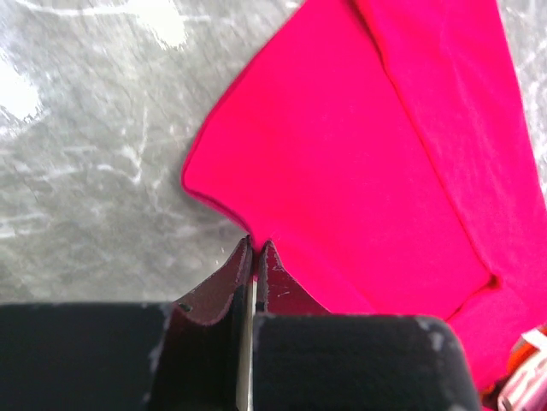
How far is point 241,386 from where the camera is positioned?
7.8cm

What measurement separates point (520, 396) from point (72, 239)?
0.69 meters

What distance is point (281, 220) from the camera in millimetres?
255

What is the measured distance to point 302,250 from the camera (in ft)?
0.90

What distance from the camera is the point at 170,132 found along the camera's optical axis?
0.20m

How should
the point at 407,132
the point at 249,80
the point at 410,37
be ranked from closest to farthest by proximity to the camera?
the point at 249,80 → the point at 410,37 → the point at 407,132

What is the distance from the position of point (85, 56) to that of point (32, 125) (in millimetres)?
45

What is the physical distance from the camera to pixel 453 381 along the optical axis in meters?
0.03

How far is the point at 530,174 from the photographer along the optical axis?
0.37 meters

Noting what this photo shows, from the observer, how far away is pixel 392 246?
1.063 ft

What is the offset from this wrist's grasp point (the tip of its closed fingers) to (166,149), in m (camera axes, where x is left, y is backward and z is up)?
(0.059, -0.054, 0.053)

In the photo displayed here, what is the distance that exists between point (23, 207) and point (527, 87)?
0.43m

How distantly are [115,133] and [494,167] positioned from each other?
0.35 meters

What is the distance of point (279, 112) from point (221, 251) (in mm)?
108

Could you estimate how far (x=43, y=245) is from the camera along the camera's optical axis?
195 mm

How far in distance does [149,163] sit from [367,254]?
0.21 metres

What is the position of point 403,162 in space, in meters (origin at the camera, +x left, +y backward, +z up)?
(-0.115, -0.290, 0.040)

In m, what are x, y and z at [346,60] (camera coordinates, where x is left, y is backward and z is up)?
(-0.051, -0.229, 0.101)

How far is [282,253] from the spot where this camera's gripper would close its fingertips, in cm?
11.6

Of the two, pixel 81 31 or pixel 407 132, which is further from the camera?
pixel 407 132

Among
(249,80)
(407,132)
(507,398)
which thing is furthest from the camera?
(507,398)

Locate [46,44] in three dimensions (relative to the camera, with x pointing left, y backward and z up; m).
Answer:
(0.110, -0.161, 0.079)

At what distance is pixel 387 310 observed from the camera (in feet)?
1.17

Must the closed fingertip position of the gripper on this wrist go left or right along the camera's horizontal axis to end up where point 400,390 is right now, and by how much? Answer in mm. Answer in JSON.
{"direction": "right", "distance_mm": 17}

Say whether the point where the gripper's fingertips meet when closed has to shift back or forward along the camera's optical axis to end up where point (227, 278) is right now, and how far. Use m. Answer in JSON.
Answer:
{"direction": "back", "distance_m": 0.052}

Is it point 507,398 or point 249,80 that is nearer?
point 249,80

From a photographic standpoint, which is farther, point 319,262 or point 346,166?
point 319,262
